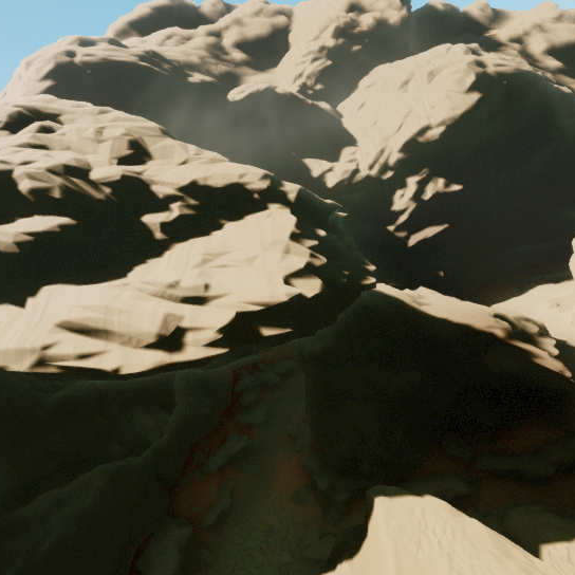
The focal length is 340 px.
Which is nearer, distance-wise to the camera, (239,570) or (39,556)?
(39,556)

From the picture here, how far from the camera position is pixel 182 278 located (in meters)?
12.6

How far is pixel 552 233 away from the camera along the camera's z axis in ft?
171

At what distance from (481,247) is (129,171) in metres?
54.6

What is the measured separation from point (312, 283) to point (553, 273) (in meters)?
57.1

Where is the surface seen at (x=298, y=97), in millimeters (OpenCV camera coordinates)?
(2158, -35431, 61204)

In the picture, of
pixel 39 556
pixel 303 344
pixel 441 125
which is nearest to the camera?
pixel 39 556

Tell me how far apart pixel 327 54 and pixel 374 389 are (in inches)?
2598

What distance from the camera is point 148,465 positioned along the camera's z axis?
1990 cm

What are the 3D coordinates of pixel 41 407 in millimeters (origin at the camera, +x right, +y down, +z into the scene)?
(-10018, 4862, 14309)

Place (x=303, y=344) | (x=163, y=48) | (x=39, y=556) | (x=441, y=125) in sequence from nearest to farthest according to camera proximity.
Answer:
1. (x=39, y=556)
2. (x=303, y=344)
3. (x=441, y=125)
4. (x=163, y=48)

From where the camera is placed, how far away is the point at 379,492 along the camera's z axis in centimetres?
1051

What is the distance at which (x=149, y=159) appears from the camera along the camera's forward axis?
59.8ft

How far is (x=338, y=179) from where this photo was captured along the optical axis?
55032 millimetres

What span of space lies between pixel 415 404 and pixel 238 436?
15346mm

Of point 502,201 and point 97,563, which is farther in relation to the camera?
point 502,201

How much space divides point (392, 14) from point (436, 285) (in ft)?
184

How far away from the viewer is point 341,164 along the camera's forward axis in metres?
57.2

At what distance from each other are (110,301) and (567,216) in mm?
65998

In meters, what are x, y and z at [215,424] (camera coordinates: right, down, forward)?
(-5.98, 11.33, 28.96)

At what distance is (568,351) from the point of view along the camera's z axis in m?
28.1

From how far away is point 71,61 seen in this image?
55.3 metres
